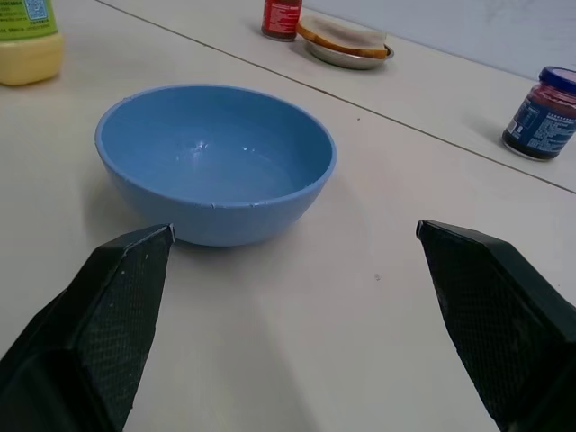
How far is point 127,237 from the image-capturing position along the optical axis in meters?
0.084

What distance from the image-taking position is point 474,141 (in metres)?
0.380

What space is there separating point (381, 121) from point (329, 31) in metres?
0.208

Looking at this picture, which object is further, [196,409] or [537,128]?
[537,128]

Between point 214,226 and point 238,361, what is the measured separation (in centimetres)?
6.2

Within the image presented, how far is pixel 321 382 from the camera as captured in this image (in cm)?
15.8

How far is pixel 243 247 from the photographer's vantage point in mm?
208

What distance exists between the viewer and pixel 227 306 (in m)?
0.180

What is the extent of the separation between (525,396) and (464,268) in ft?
0.087

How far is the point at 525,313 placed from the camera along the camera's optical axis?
0.061 m

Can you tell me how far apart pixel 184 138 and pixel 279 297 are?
0.131 metres

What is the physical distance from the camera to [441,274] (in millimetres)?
91

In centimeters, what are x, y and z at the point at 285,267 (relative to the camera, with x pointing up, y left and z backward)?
(-3.0, -0.1, -20.4)

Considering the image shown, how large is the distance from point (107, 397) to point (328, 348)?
125 mm

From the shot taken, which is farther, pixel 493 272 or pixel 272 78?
pixel 272 78

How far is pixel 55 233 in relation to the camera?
0.199 meters

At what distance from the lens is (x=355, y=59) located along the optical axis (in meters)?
0.477

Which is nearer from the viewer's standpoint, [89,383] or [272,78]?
[89,383]

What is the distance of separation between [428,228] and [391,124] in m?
0.306

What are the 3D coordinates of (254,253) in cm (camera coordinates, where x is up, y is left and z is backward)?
(-2.2, 1.7, -20.7)

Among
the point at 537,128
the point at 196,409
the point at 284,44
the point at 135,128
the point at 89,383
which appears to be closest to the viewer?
the point at 89,383

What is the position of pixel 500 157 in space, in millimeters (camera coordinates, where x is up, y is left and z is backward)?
(60, -224, -363)

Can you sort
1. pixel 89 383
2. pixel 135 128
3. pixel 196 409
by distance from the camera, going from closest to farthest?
pixel 89 383
pixel 196 409
pixel 135 128
